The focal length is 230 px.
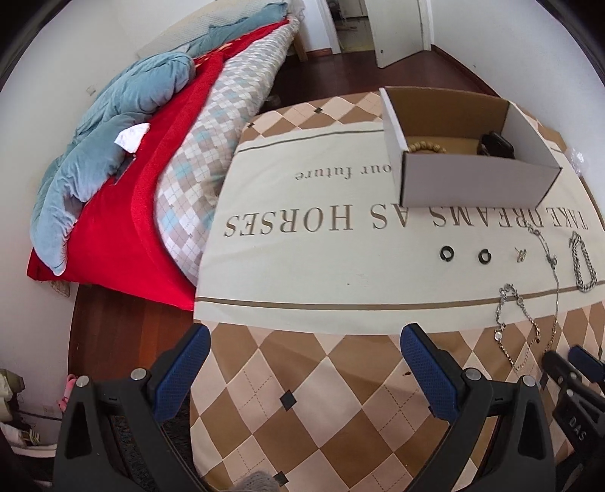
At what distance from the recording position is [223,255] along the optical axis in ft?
0.800

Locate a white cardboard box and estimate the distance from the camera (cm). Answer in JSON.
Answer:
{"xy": [472, 178], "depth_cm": 15.2}

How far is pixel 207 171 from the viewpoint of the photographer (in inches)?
13.45

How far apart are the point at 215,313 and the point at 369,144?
0.263 meters

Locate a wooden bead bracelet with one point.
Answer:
[427,147]

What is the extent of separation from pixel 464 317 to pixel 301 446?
0.171 meters

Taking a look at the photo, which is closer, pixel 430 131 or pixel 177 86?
pixel 430 131

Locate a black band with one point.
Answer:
[495,144]

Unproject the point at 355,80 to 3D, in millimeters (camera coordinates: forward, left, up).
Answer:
(1166, -332, 1148)

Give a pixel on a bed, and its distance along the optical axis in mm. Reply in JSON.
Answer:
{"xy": [151, 151], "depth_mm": 333}

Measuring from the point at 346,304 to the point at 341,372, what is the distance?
0.183 feet

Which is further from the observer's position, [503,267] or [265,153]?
[265,153]

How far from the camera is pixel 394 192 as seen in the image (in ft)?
0.716

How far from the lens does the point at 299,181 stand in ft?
0.847

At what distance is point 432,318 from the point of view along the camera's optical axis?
161 mm

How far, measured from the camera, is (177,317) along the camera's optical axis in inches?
30.07

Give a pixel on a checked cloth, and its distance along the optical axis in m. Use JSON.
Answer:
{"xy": [340, 397], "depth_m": 0.156}

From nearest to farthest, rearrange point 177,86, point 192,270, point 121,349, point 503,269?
point 503,269
point 192,270
point 177,86
point 121,349

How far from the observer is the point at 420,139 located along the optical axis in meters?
0.239

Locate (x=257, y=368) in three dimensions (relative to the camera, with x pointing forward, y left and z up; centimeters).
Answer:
(18.3, 4.1, -9.7)

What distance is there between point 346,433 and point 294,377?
0.212 feet

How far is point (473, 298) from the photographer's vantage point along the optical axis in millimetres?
156
